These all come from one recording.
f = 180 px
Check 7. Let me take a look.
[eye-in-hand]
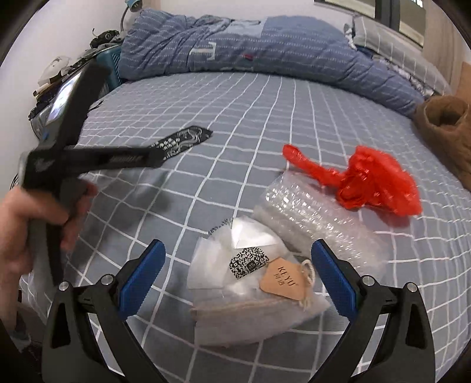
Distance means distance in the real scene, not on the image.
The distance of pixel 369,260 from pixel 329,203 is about 65 millimetres.
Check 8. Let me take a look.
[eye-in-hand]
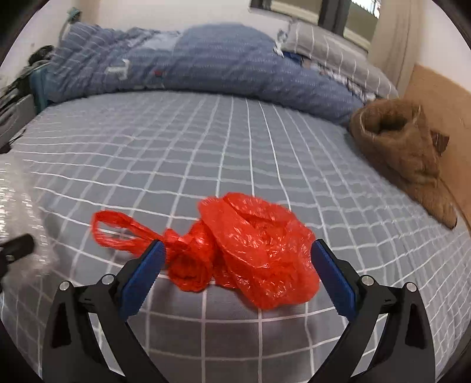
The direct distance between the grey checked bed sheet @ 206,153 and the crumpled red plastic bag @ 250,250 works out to 231 millimetres.
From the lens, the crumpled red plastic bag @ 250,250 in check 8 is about 124 millimetres away.
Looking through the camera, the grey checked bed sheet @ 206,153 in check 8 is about 316 millimetres away.
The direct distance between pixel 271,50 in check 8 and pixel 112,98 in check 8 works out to 626 millimetres.
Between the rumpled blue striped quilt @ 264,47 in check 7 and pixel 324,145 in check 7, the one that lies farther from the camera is the rumpled blue striped quilt @ 264,47 in check 7.
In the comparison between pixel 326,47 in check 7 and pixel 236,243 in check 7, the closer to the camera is pixel 236,243 in check 7.
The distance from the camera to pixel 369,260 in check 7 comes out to 113 millimetres.
